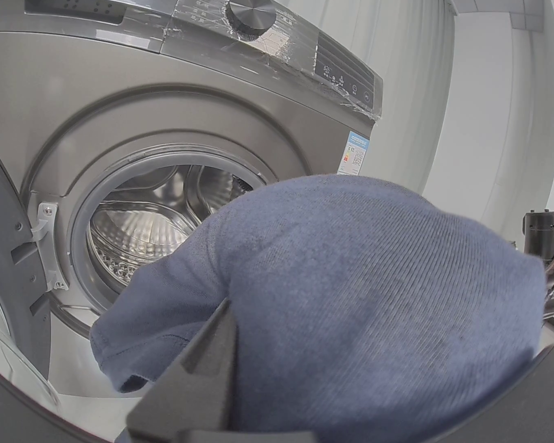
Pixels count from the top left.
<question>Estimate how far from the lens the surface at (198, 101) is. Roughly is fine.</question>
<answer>Approximately 20 centimetres.</answer>
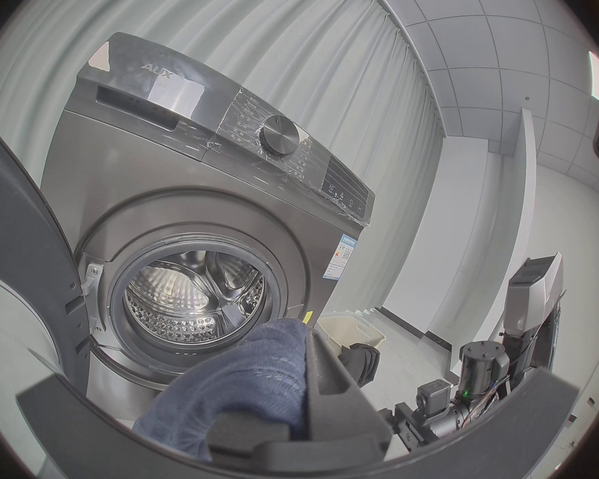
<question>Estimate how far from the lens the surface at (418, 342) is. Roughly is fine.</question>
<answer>Approximately 167 centimetres.</answer>
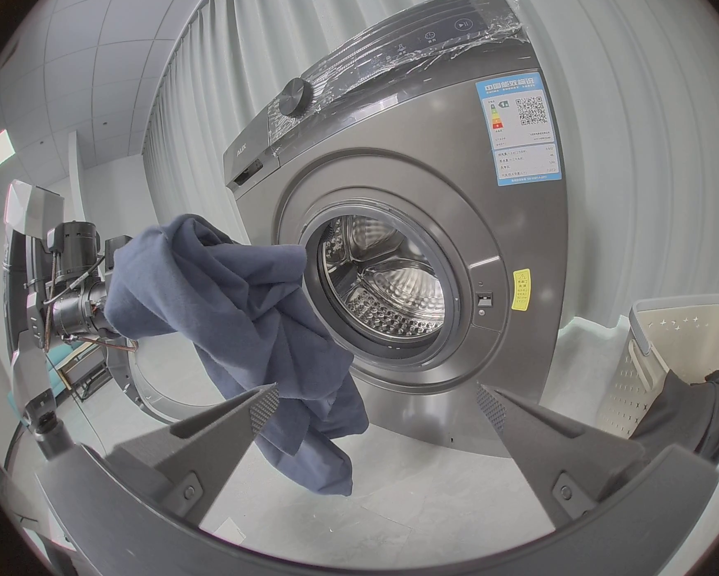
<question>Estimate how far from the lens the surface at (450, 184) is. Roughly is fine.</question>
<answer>Approximately 21 centimetres.</answer>
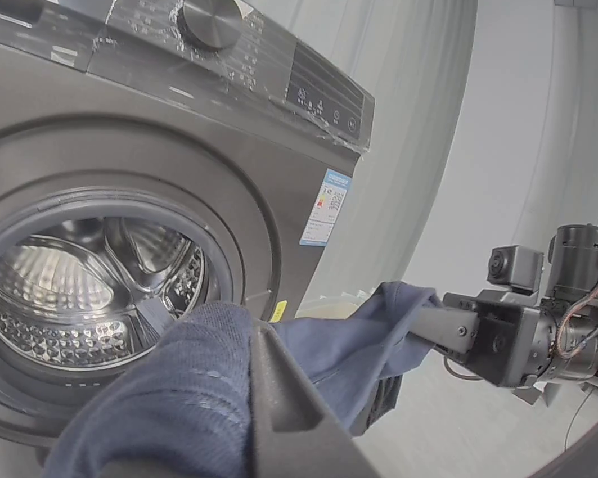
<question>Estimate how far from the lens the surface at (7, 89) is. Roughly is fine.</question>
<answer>Approximately 12 centimetres.</answer>
